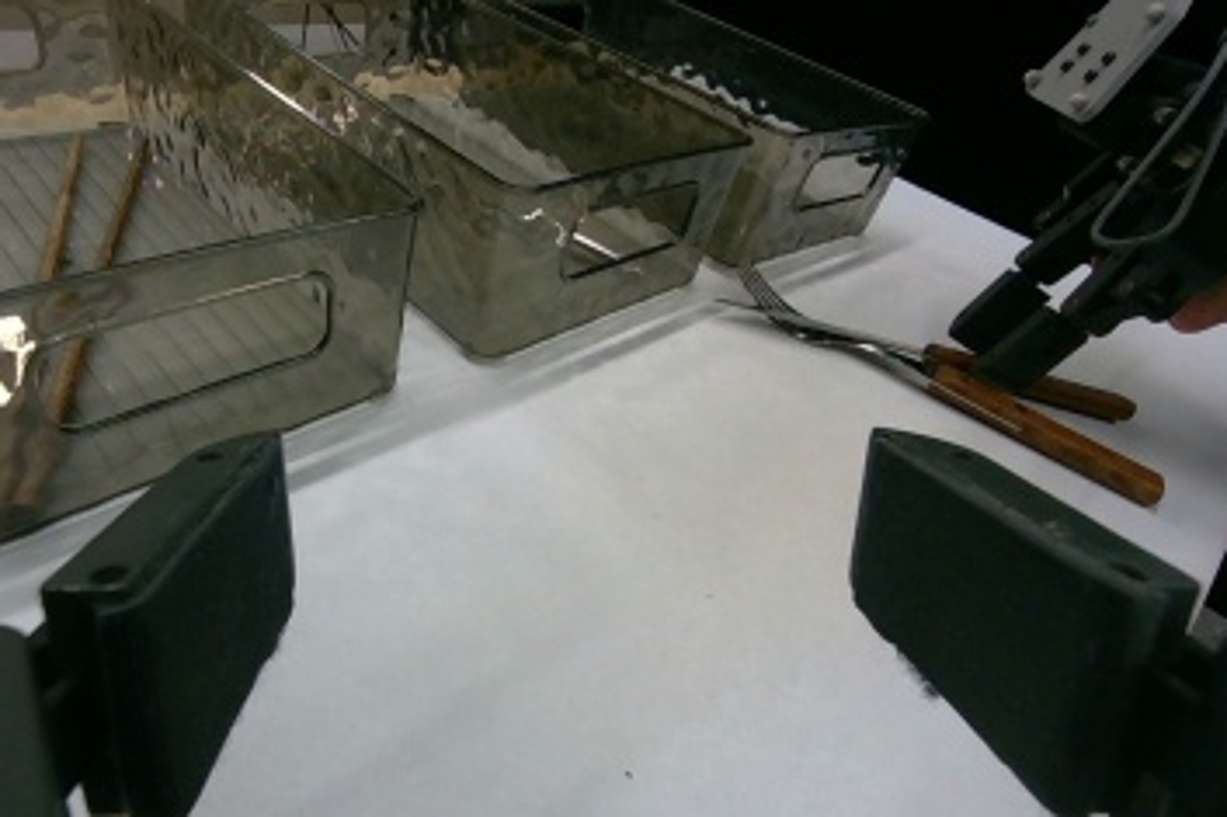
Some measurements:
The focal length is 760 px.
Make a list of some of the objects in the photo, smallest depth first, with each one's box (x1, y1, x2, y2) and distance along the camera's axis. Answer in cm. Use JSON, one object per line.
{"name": "clear gray plastic bin", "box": [184, 0, 751, 358], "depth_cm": 26.7}
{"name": "clear gray plastic bin", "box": [577, 0, 928, 268], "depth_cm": 38.3}

